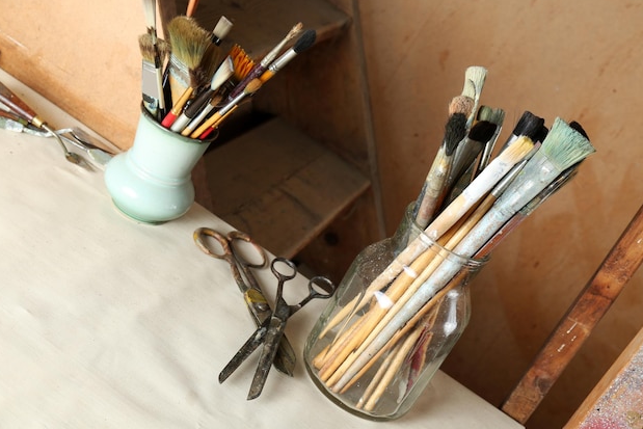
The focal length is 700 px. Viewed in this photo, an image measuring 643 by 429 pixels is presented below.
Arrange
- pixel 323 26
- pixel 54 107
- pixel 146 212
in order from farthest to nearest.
pixel 323 26
pixel 54 107
pixel 146 212

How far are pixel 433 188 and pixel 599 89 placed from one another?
0.80 metres

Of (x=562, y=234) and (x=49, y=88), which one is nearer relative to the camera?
(x=49, y=88)

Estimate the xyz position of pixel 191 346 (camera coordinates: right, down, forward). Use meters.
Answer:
(-0.15, 0.16, 0.82)

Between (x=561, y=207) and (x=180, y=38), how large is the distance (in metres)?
1.00

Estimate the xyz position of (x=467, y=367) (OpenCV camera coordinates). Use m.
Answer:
(0.36, 0.38, 1.74)

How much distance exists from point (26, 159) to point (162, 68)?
257 millimetres

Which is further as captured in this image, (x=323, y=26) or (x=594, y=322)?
(x=323, y=26)

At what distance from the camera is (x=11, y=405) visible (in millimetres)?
670

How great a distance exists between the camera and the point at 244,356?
2.62 feet

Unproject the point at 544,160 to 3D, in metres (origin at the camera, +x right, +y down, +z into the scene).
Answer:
(0.21, -0.05, 0.65)

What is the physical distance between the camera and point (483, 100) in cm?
148

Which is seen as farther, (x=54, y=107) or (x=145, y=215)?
(x=54, y=107)

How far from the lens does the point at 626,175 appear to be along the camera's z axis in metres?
1.38

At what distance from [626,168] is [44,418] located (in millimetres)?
1156

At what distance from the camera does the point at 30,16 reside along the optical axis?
1.07m

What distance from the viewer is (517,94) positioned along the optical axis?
1.44 metres

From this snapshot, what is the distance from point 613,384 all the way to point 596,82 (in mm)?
761

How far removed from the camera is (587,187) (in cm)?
143

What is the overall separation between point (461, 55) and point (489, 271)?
1.65 feet

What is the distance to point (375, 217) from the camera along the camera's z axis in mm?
1634

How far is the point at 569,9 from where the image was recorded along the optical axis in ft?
4.37

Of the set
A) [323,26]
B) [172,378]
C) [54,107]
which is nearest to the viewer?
[172,378]
